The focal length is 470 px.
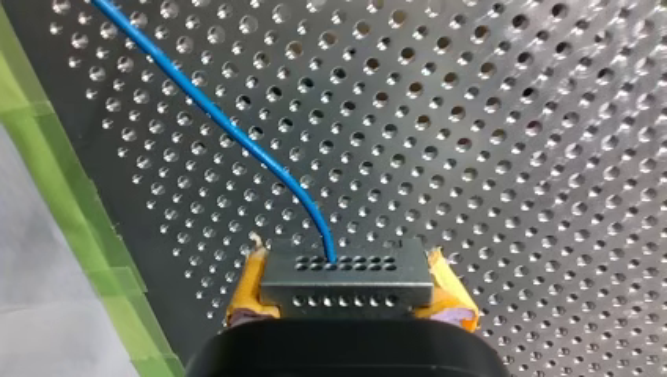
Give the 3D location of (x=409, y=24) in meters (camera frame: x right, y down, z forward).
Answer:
(0.040, -0.096, 0.257)

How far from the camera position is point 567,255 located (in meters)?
0.314

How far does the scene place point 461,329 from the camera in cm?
8.4

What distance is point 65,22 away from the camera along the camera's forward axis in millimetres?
274

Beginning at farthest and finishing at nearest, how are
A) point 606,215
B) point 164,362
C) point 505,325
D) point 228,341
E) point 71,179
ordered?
point 164,362 → point 505,325 → point 71,179 → point 606,215 → point 228,341

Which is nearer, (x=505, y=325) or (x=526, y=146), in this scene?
(x=526, y=146)

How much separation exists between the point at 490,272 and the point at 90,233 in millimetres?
286

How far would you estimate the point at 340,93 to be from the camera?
277 millimetres

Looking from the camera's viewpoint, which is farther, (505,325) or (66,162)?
(505,325)

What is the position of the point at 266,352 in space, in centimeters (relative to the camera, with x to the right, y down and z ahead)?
(-1.1, 2.5, 7.8)

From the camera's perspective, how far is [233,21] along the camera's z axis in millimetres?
264

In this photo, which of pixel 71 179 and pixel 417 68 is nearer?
pixel 417 68

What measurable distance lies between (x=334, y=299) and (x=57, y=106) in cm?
26.7

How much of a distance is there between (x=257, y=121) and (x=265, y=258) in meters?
0.177

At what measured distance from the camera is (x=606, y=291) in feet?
1.074

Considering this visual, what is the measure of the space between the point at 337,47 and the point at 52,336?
13.62 inches

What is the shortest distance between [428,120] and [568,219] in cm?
11.1

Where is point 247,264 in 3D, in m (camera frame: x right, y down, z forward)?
(-0.024, 0.017, 0.129)

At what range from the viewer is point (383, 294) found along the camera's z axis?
11.3 centimetres

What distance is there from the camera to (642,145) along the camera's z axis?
275 mm

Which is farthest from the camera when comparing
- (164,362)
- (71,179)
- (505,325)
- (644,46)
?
(164,362)

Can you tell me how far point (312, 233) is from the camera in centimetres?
32.6

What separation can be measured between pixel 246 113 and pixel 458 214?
149mm
